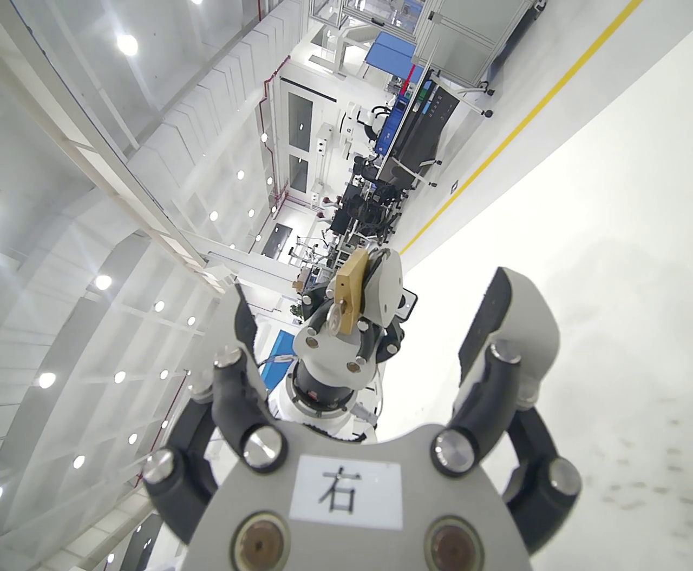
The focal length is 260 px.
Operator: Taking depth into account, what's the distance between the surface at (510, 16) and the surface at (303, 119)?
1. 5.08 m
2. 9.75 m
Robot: 1
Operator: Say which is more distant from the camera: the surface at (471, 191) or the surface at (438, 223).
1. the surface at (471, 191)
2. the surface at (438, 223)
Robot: 2
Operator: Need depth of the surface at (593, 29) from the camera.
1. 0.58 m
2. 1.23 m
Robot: 2
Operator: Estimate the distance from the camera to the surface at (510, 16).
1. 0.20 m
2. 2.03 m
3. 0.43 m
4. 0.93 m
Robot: 2
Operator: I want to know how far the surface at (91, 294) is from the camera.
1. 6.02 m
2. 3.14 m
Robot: 2
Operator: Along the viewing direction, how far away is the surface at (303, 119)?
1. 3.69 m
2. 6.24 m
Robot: 2
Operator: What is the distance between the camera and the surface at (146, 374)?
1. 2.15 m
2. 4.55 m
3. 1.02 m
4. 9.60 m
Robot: 2
